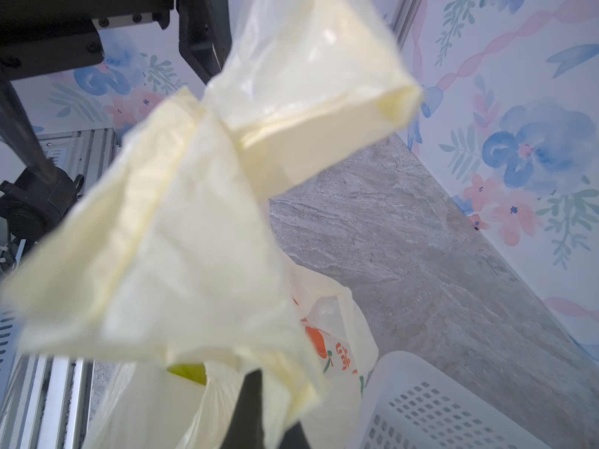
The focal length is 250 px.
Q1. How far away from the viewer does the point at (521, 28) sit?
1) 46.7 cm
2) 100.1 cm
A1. 1)

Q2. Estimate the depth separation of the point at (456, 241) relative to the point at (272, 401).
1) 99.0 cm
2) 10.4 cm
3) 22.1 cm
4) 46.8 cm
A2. 4)

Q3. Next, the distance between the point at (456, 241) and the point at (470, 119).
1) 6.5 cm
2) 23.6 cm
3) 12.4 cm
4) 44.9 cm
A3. 2)

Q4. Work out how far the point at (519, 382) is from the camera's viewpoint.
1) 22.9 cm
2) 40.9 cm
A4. 2)

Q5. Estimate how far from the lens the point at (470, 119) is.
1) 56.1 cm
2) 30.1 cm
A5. 1)

